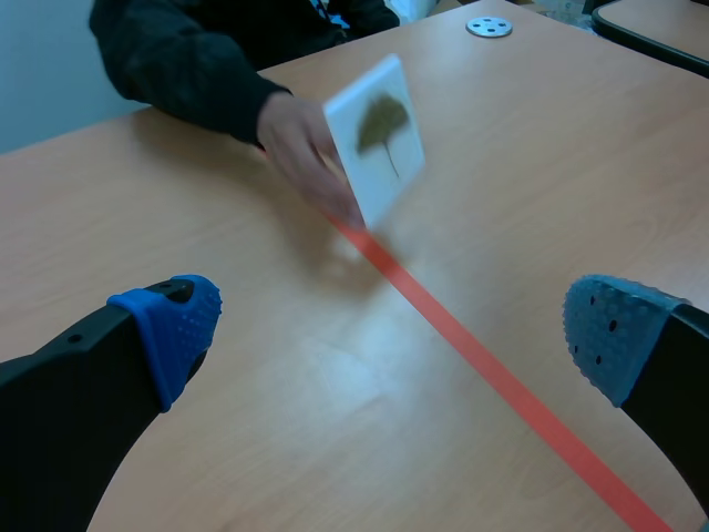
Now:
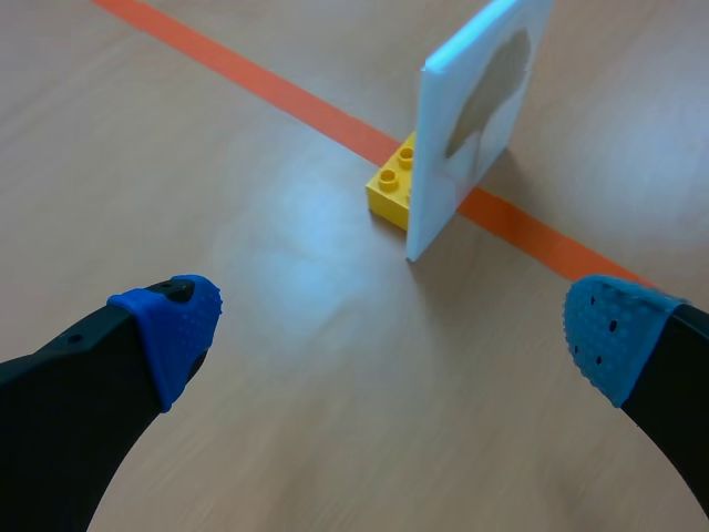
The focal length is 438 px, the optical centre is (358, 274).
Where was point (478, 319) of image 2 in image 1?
[455, 426]
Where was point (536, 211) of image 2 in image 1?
[510, 369]
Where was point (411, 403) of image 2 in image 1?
[401, 465]
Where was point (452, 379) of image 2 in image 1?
[429, 457]
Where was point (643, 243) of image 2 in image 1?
[573, 408]
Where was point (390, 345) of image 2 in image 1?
[397, 426]
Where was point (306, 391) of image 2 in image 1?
[340, 439]
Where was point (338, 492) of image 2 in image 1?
[343, 504]
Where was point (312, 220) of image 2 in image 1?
[371, 337]
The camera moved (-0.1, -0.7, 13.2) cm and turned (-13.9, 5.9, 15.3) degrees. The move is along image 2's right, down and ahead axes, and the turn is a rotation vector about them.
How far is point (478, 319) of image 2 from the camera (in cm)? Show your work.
Match in image 1: (455, 426)
Lens distortion: small
Without the rotation = (455, 426) rotated by (13.9, -5.9, -15.3) degrees = (426, 291)
Shift in x = 426 - 478 = -52 px
Pixels from centre = 426 - 358 = 68 px
Depth = (focal length × move right - pixels from centre × move ahead) / shift = (438 × (-0.1) - 68 × 13.2) / (-52) = (-43.8 - 897.6) / (-52) = -941.4 / (-52) = 18.1 cm
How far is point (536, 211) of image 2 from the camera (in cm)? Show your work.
Match in image 1: (510, 369)
Lens distortion: small
Without the rotation = (510, 369) rotated by (13.9, -5.9, -15.3) degrees = (465, 226)
Shift in x = 465 - 536 = -71 px
Pixels from centre = 465 - 358 = 107 px
Depth = (focal length × move right - pixels from centre × move ahead) / shift = (438 × (-0.1) - 107 × 13.2) / (-71) = (-43.8 - 1412.4) / (-71) = -1456.2 / (-71) = 20.5 cm
